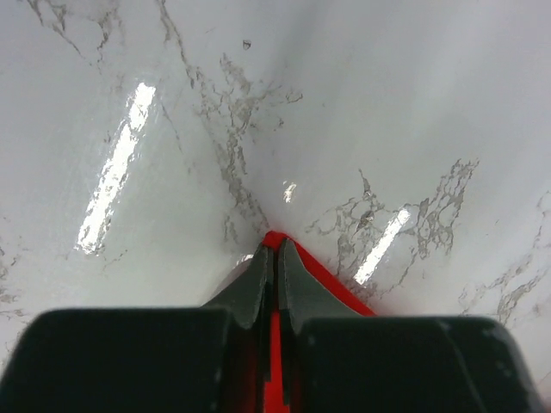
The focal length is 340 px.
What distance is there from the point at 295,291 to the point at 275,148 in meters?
0.07

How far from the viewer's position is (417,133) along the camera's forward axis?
0.472 ft

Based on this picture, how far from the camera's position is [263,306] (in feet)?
0.26

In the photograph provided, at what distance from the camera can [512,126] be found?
0.490ft

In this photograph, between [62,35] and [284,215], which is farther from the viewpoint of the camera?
[284,215]

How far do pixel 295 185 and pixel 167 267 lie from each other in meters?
0.07

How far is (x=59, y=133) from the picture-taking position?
122 mm

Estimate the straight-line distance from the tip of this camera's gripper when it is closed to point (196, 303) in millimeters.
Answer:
47

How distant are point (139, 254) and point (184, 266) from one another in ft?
0.06

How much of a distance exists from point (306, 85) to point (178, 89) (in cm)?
4.8

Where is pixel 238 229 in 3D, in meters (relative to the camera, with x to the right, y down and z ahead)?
(-0.018, 0.009, 0.148)

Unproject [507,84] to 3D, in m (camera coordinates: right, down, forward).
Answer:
(0.097, -0.052, 0.142)

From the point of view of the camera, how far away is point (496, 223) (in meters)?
0.17

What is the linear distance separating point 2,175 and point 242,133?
0.298 ft

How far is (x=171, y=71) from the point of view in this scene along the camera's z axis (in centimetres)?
12.0

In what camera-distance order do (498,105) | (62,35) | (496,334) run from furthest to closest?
(498,105) > (62,35) > (496,334)

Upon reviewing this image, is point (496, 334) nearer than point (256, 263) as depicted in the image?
Yes

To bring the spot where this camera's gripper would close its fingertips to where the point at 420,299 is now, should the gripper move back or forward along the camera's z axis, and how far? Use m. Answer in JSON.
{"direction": "forward", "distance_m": 0.030}

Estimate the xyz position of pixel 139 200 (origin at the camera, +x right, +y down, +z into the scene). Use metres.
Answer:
(-0.057, -0.003, 0.136)

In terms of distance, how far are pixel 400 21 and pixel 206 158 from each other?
0.298ft

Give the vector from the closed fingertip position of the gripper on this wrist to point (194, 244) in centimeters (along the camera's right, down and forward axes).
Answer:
(-3.6, -0.2, -0.2)

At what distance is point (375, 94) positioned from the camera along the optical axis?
135 mm

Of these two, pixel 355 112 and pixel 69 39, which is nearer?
pixel 69 39

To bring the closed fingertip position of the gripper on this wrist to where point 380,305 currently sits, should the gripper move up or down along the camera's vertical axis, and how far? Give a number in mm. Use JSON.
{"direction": "down", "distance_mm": 33}

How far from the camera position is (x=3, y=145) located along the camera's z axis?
0.12 m

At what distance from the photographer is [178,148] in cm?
13.1

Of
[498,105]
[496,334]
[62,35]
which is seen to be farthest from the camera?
[498,105]
